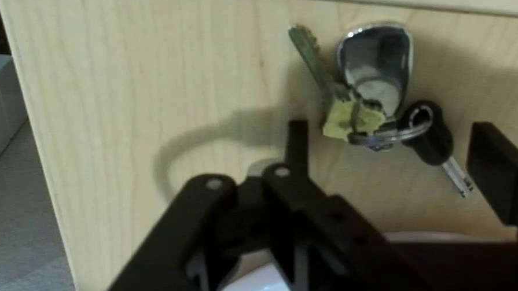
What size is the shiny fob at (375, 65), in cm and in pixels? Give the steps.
True size: about 2.8 cm
Endpoints: (356, 92), (404, 28)
Size in the image = sqrt((404 - 356)^2 + (92 - 28)^2) = 80 px
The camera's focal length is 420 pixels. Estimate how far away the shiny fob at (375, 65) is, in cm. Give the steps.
Depth = focal length * true size / size in the image = 420 * 2.8 / 80 = 14.7 cm
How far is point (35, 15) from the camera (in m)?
0.131
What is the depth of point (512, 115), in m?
0.169
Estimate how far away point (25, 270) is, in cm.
55.1
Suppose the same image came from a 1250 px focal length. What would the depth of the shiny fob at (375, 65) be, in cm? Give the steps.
Depth = focal length * true size / size in the image = 1250 * 2.8 / 80 = 43.8 cm
